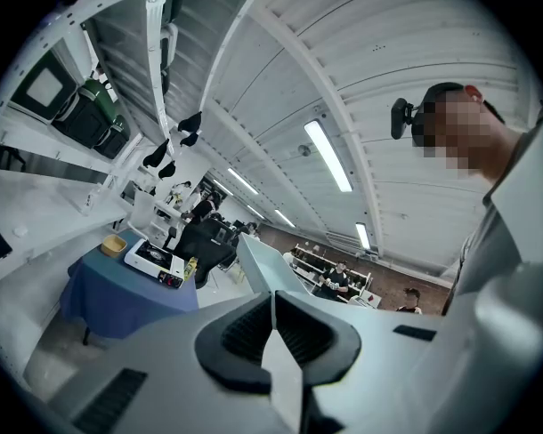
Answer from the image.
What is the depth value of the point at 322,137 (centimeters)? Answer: 140.2 cm, roughly.
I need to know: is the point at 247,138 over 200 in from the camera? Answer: no
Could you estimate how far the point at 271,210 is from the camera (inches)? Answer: 190.8 in.
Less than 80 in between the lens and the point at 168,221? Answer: no
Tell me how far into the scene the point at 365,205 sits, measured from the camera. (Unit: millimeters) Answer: 2396 mm.
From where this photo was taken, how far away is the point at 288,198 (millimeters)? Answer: The depth is 4115 mm.
